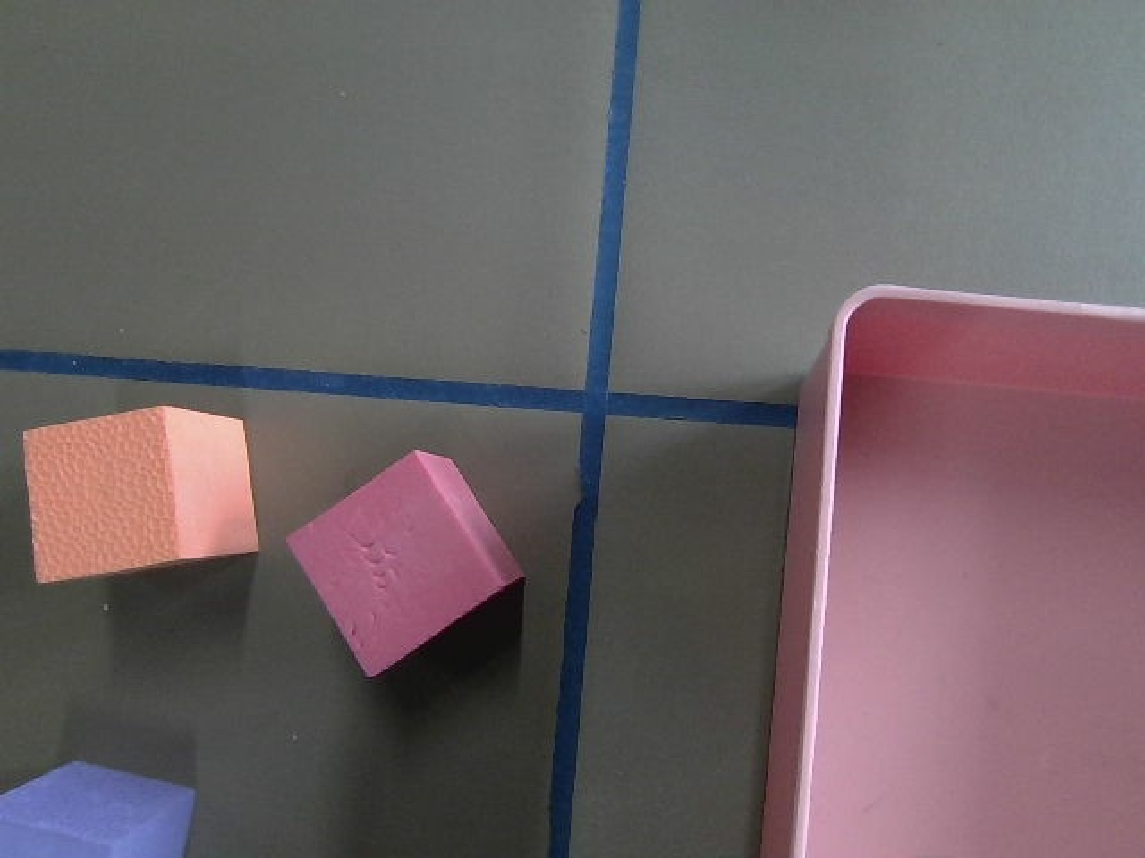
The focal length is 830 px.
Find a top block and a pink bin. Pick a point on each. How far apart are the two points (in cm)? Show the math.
Top block: at (136, 490), depth ≈ 31.5 cm
Pink bin: at (959, 714), depth ≈ 33.7 cm
Difference across the image ≈ 33.7 cm
Depth difference = 33.7 − 31.5 = 2.2 cm
Straight-line distance = √(difference across the image² + depth difference²) = √(33.7² + 2.2²) = 33.8 cm
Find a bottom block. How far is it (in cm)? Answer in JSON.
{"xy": [81, 812], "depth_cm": 32.5}
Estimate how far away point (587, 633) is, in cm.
35.5
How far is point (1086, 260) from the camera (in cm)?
35.0
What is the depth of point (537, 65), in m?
0.378
